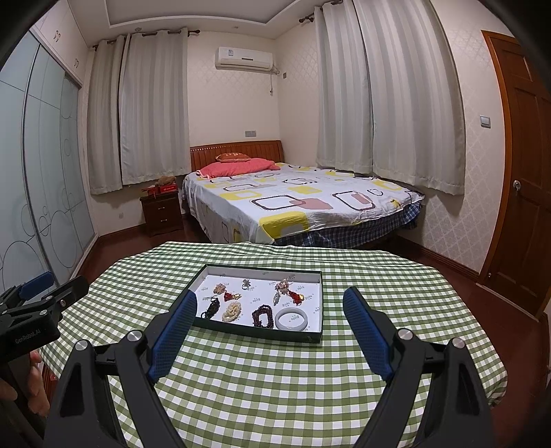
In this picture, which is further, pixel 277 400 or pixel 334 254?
pixel 334 254

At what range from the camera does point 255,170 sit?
7.768ft

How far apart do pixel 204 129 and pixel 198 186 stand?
1172mm

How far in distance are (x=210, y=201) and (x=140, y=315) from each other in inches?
42.30

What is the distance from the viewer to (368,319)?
0.281ft

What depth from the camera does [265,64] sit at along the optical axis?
2323 mm

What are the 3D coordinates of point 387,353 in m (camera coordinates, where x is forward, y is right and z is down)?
(0.066, 0.049, 0.047)

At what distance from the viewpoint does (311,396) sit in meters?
0.258

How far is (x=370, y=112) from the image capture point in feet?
5.077

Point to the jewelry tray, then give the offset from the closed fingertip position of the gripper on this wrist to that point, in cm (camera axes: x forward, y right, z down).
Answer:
[312,339], offset (22.9, 8.2, 15.8)

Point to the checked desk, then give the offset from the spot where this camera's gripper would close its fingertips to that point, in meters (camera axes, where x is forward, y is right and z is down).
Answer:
(276,385), offset (0.156, 0.012, 0.209)

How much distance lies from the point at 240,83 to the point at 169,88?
3.370ft

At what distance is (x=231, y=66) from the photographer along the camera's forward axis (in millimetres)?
2218

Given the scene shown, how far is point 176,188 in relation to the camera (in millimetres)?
2214

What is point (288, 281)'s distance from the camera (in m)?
0.555

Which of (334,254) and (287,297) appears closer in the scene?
(287,297)

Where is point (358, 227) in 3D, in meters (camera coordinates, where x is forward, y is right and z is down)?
(1.064, 0.486, -0.050)

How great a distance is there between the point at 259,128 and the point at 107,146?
212.6 cm

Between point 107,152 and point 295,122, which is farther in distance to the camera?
point 295,122
